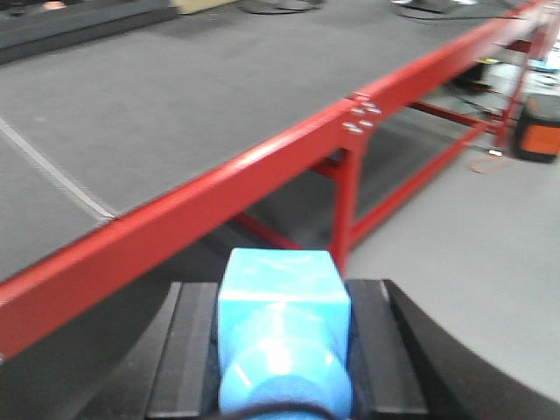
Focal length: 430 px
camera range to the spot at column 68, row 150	848 mm.
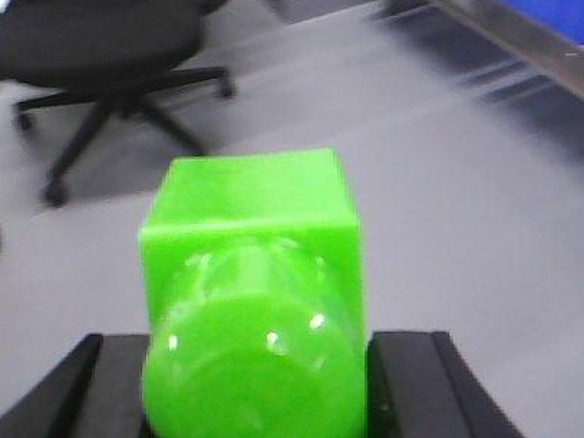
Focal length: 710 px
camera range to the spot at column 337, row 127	1964 mm.
